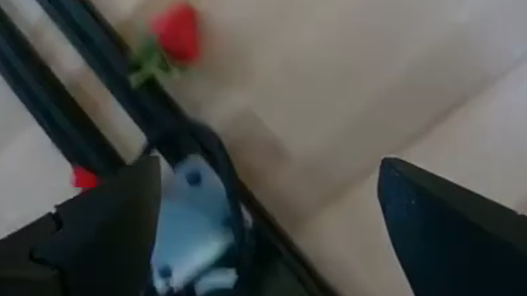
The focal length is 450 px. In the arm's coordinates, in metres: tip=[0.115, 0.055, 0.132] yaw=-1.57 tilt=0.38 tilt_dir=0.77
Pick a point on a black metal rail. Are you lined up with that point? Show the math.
Black metal rail: pixel (36, 53)
Going straight down, the gripper lands at: (320, 112)
Gap right in the picture ≈ -0.187 m
Gap up in the picture ≈ 0.035 m
Picture right, in the arm's axes = (cos(yaw), sin(yaw)) = (cos(-1.57), sin(-1.57)) = (0.001, -1.000)
Picture up, in the arm's axes = (-sin(yaw), cos(yaw)) = (1.000, 0.001)
Move = gap right × picture right + gap up × picture up = -0.187 × (0.001, -1.000) + 0.035 × (1.000, 0.001) = (0.035, 0.187) m
Goal = tip + move = (0.115, 0.055) + (0.035, 0.187) = (0.150, 0.242) m
Length of the move = √(0.035² + 0.187²) = 0.190 m
Lined up (within 0.02 m)? 0.190 ≥ 0.02, so no
